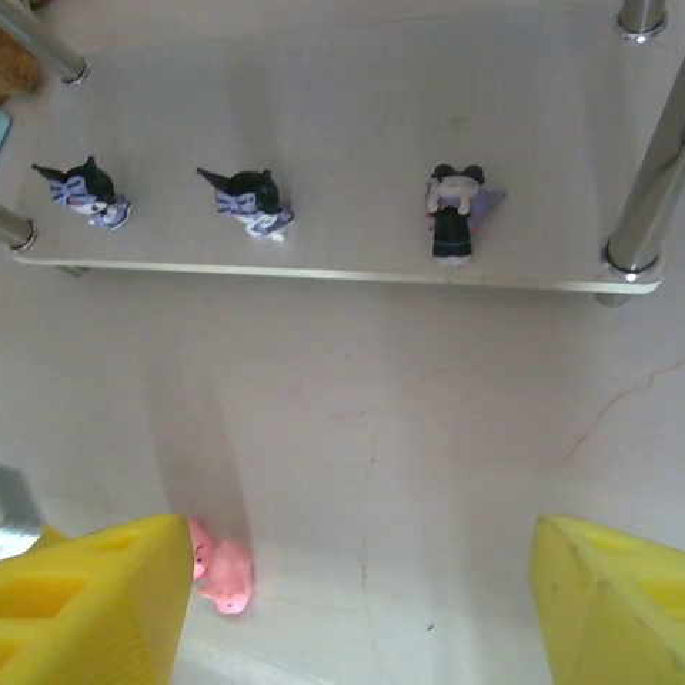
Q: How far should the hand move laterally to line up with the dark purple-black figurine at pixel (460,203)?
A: Right 2.2 inches.
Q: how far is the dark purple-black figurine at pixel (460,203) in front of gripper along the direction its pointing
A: 9.9 inches.
